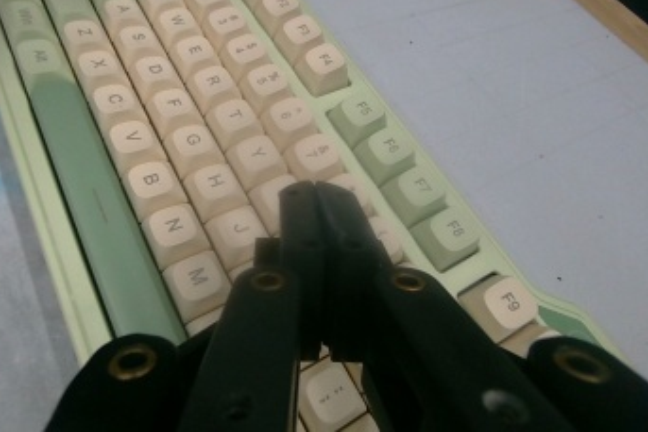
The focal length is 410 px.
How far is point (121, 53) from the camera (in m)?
0.165
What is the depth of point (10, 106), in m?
0.151
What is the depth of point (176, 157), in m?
0.145
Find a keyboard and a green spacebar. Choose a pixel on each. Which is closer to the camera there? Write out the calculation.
Keyboard: pixel (187, 99), depth ≈ 15.6 cm
Green spacebar: pixel (140, 312), depth ≈ 11.8 cm
Compare the depths: 11.8 < 15.6
Answer: green spacebar
